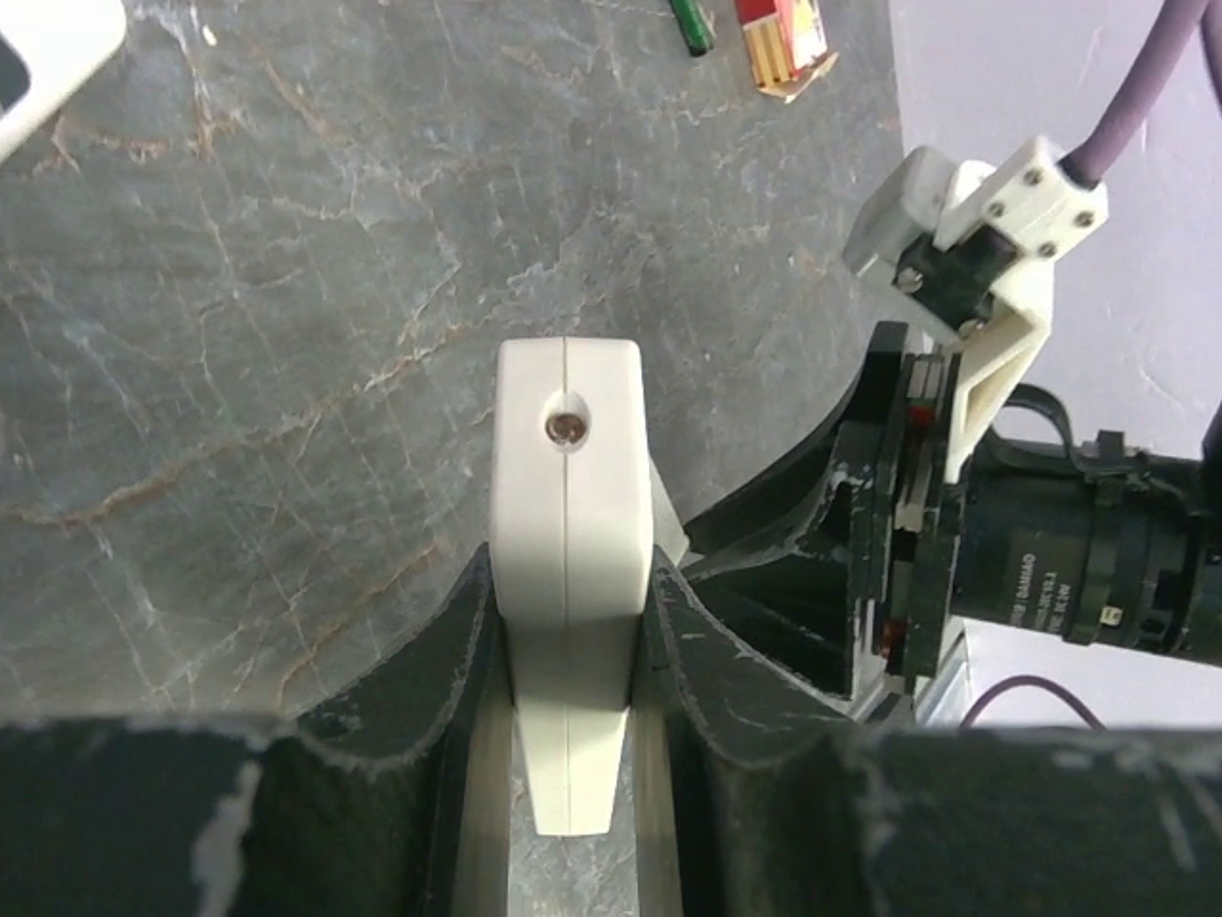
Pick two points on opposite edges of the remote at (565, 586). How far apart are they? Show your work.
True span ≈ 2.1 cm
Opposite edges: (493, 586), (648, 586)
Span in the image = 648 − 493 = 155 px
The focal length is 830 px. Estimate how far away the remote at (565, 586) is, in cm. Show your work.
Distance from the camera = focal length × true span ÷ span in the image = 830 × 2.1 ÷ 155 = 11.2 cm
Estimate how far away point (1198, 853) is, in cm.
3.2
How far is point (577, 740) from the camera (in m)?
0.15
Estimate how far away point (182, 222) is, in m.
0.17
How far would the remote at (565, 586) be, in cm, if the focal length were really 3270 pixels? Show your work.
Distance from the camera = focal length × true span ÷ span in the image = 3270 × 2.1 ÷ 155 = 44.3 cm
